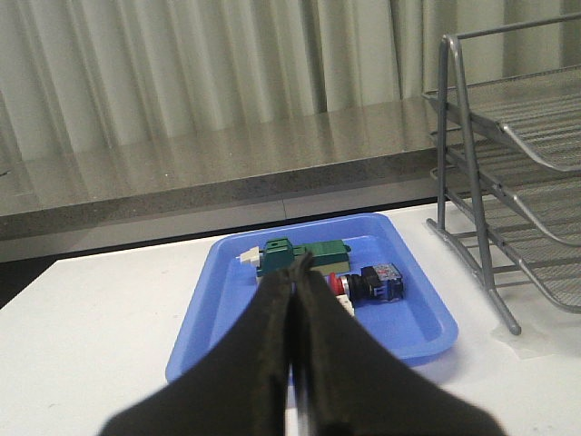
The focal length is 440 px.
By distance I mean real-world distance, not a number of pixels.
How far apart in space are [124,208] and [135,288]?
17.8 cm

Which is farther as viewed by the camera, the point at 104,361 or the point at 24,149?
the point at 24,149

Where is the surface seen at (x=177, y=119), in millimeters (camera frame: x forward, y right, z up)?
(1284, -327, 225)

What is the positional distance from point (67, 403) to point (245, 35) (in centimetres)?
100.2

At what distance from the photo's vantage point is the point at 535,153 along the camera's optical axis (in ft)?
1.169

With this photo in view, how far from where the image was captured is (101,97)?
1273mm

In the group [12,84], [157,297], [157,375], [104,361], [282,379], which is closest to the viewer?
[282,379]

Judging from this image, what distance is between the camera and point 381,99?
125.0cm

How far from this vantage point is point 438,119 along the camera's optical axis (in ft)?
1.754

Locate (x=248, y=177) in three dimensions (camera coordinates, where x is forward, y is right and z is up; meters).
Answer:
(0.736, -0.071, 0.033)

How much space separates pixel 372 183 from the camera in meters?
0.737

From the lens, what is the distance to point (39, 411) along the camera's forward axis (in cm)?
42.4

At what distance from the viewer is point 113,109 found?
1.258 metres

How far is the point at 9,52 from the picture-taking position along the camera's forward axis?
1.203 metres

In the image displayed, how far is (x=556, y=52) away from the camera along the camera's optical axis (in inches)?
47.37

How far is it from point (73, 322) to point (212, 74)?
2.693 feet

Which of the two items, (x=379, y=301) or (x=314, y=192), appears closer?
(x=379, y=301)

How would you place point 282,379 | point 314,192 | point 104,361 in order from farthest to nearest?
point 314,192 → point 104,361 → point 282,379

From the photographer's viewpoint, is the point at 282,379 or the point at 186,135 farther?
the point at 186,135

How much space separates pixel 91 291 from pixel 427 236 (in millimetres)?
489

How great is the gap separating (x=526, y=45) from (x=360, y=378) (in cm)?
138.8

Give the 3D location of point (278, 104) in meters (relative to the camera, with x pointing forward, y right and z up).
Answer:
(1.278, -0.037, 0.266)

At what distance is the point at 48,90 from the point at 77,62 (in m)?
0.118
